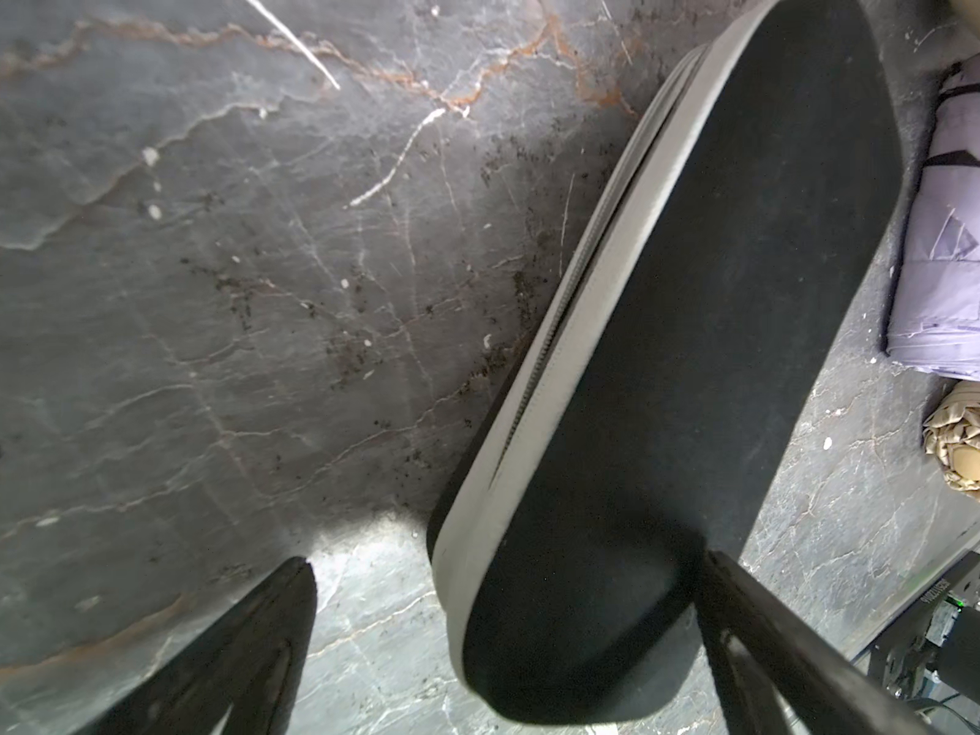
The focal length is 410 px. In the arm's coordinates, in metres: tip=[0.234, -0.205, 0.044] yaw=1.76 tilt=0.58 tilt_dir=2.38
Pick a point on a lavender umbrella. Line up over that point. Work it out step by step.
Lavender umbrella: pixel (969, 254)
Spot straight below the gripper: (506, 584)
Gap right in the image ≈ 0.266 m
Gap up in the image ≈ 0.079 m
Image right, in the arm's axes = (cos(yaw), sin(yaw)) = (cos(1.76), sin(1.76)) = (-0.188, 0.982)
Image up, in the arm's axes = (-sin(yaw), cos(yaw)) = (-0.982, -0.188)
Move = gap right × image right + gap up × image up = 0.266 × (-0.188, 0.982) + 0.079 × (-0.982, -0.188) = (-0.128, 0.246) m
Goal = tip + move = (0.234, -0.205) + (-0.128, 0.246) = (0.106, 0.041) m
Length of the move = √((-0.128)² + 0.246²) = 0.277 m
Lined up to begin with (within 0.02 m)? 0.277 ≥ 0.02, so no
